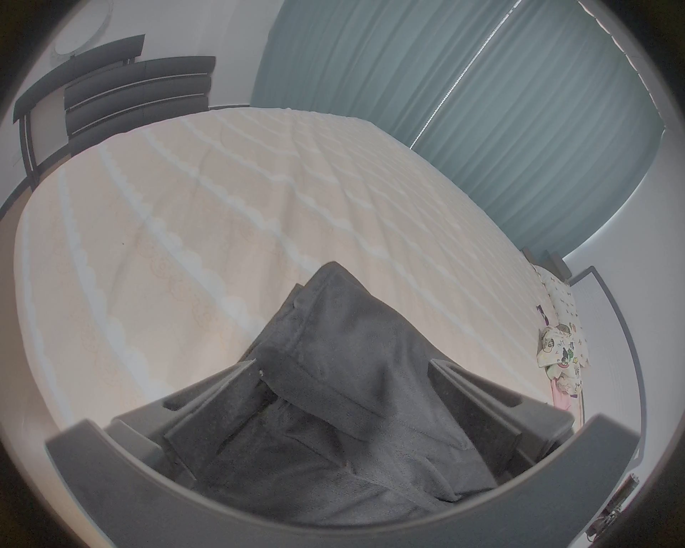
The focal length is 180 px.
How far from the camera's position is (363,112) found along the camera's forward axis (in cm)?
114.0

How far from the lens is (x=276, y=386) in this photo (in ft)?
0.310

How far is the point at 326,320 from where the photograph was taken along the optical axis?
13.3 centimetres

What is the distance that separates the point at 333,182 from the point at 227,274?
0.213 m

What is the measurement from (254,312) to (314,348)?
1.93 inches

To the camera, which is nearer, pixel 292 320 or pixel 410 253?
pixel 292 320

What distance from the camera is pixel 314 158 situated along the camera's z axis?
0.963 feet

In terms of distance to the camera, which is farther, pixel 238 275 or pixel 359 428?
pixel 238 275

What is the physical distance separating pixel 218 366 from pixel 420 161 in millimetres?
1057

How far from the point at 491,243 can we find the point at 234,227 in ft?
2.584

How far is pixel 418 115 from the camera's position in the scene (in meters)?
1.008

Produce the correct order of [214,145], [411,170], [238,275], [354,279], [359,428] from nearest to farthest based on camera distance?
1. [359,428]
2. [238,275]
3. [354,279]
4. [214,145]
5. [411,170]

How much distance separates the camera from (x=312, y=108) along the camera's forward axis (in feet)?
4.052

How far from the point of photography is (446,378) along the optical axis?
0.232ft

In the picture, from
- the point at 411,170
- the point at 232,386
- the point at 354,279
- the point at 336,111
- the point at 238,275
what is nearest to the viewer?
the point at 232,386

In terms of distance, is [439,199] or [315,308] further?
[439,199]

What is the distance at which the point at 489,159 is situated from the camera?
38.58 inches

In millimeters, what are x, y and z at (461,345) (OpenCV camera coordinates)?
(151, 89, 199)

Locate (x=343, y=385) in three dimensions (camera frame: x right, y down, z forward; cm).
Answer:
(0.1, 7.3, 11.0)

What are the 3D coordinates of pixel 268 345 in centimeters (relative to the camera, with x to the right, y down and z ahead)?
(-4.5, 4.4, 10.6)

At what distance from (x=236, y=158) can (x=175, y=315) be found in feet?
0.726

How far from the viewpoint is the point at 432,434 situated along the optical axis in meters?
0.108

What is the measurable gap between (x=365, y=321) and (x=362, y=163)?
376mm
